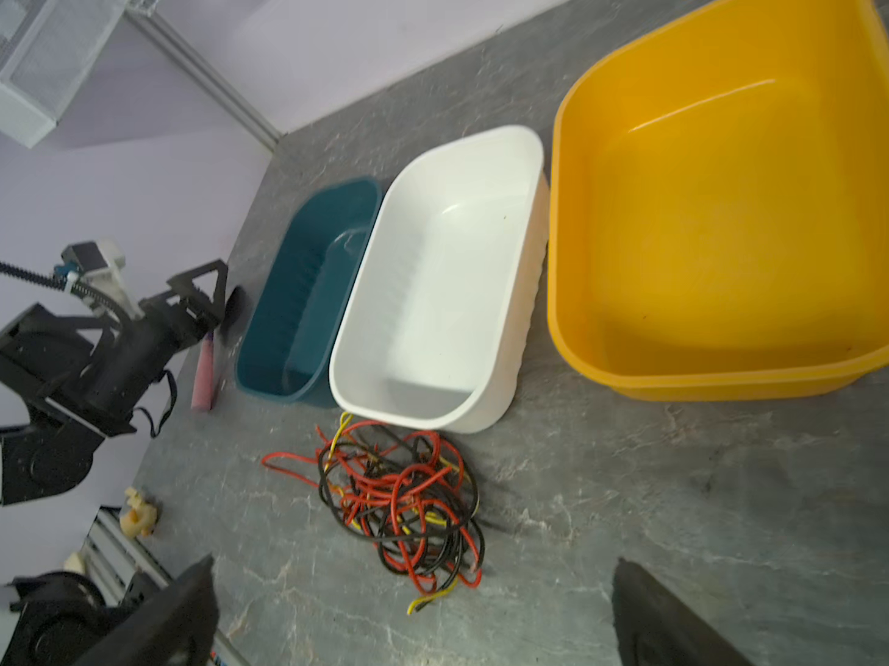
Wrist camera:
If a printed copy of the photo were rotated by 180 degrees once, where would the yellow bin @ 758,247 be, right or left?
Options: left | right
left
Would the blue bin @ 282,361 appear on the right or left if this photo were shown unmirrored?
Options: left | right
left
